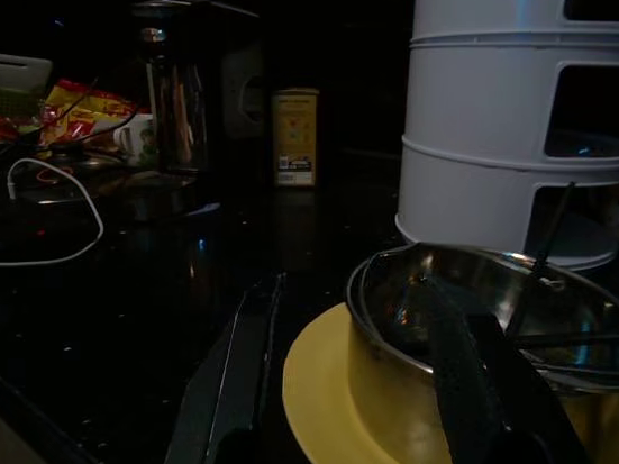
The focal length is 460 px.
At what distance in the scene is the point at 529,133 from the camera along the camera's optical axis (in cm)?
36.5

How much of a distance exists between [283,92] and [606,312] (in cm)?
51.5

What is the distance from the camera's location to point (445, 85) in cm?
39.8

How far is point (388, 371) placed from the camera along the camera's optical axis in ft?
0.632

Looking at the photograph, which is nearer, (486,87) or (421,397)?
(421,397)

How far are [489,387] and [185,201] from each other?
0.518 metres

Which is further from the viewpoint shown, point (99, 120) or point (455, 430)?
point (99, 120)

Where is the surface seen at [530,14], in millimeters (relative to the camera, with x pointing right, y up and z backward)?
(168, 166, -341)

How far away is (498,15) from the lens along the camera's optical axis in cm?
35.3

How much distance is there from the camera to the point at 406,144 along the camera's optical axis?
1.521 feet

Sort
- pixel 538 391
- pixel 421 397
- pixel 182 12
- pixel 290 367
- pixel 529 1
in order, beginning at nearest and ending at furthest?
pixel 538 391, pixel 421 397, pixel 290 367, pixel 529 1, pixel 182 12

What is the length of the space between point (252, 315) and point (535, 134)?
350mm

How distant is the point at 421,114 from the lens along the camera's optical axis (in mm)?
428

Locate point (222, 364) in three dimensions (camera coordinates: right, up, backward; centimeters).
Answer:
(-1.4, -2.2, -7.7)

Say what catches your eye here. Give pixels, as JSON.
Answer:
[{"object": "bowl", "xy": [484, 300]}]

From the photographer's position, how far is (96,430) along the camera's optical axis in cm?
24.0

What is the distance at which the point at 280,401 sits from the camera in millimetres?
251

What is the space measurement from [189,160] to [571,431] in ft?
1.861
